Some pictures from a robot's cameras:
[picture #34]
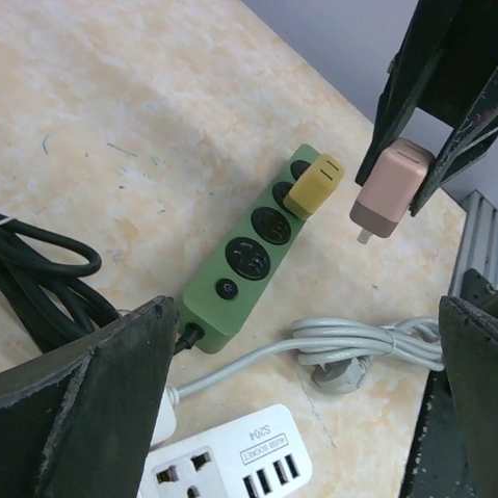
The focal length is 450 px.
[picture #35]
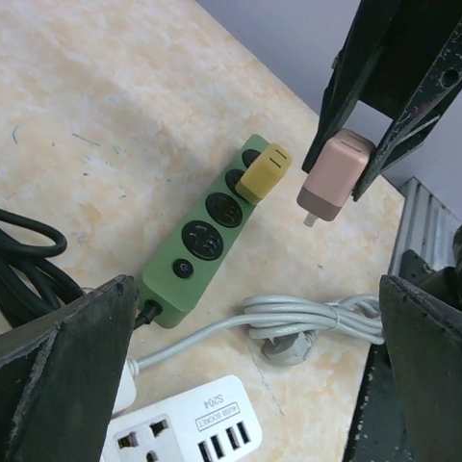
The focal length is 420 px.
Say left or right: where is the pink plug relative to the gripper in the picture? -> Right.
